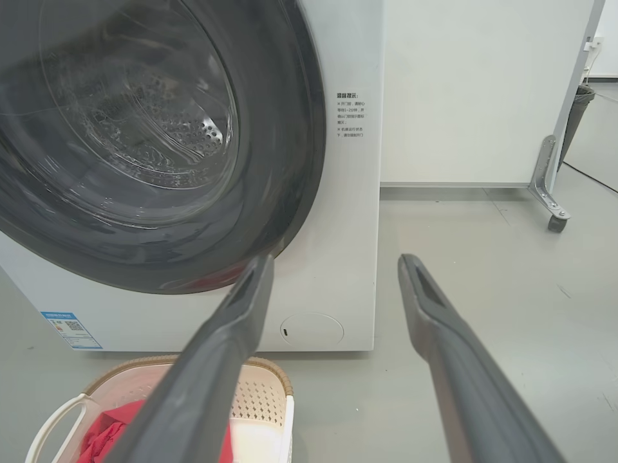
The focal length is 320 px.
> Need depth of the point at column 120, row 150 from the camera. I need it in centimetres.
46.7 cm
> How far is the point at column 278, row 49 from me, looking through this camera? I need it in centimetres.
31.2 cm
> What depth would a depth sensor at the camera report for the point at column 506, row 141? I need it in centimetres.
91.8 cm
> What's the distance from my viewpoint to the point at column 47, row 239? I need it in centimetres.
46.3 cm
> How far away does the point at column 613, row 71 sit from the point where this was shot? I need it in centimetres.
242.5 cm
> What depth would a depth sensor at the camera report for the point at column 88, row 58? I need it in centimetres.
41.2 cm
